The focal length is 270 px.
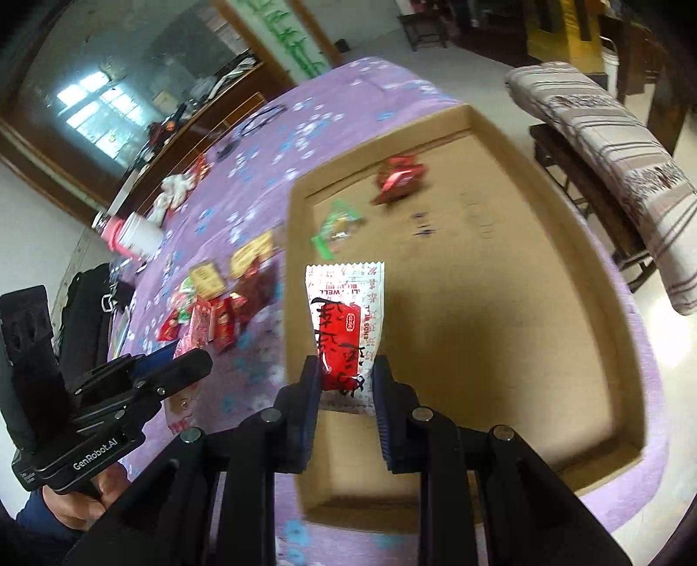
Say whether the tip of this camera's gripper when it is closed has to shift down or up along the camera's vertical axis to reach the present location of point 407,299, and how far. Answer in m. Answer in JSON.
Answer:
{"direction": "up", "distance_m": 0.032}

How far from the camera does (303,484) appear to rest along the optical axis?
5.49 inches

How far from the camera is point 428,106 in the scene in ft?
0.889

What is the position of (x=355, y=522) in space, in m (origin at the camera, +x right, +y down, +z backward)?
(0.005, 0.133, -0.112)

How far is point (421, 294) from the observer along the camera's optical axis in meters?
0.183

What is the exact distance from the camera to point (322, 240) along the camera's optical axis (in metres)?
0.252

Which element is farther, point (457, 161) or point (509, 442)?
point (457, 161)

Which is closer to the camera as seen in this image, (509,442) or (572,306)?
(509,442)

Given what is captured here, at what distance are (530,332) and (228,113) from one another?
1.326 m

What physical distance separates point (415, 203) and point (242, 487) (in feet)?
0.739

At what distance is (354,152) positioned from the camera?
0.238 m

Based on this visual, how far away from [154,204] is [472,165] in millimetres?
734

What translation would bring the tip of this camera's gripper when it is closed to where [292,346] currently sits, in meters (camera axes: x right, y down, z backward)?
(-0.040, 0.003, -0.061)

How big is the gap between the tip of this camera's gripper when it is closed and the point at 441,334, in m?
0.071

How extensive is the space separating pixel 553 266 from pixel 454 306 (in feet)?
0.257

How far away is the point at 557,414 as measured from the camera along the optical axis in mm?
107

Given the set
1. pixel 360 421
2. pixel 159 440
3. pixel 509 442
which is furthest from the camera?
pixel 159 440

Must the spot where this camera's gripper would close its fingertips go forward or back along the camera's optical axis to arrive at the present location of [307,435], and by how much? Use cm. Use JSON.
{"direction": "back", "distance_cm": 5.4}

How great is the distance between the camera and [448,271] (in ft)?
0.588

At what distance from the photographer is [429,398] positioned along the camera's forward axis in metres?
0.152

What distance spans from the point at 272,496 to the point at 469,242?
18.9 cm

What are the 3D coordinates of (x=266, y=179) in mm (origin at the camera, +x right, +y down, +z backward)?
(-125, -178, -380)

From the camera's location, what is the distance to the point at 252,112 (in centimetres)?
97.1

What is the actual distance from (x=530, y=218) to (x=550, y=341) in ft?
0.304

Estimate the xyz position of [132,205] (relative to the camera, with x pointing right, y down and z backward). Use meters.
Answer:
(-1.214, -0.496, -1.100)

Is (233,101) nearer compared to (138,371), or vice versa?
(138,371)

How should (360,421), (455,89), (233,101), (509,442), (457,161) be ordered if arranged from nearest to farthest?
1. (509,442)
2. (360,421)
3. (457,161)
4. (233,101)
5. (455,89)
